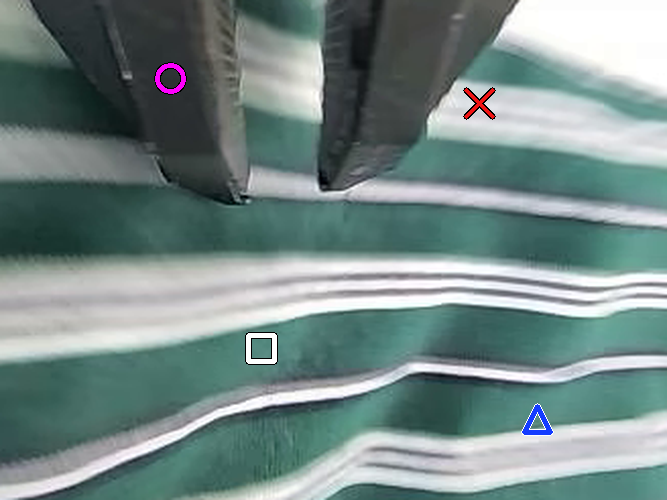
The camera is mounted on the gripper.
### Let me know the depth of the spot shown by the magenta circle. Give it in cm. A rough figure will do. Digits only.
6

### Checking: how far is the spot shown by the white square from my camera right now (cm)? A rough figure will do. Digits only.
10

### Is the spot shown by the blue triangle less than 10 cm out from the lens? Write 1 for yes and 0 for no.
0

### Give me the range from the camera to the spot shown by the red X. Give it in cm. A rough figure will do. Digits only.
13

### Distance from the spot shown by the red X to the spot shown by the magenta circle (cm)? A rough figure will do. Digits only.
8

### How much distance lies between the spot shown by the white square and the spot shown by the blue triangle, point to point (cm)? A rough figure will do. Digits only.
8

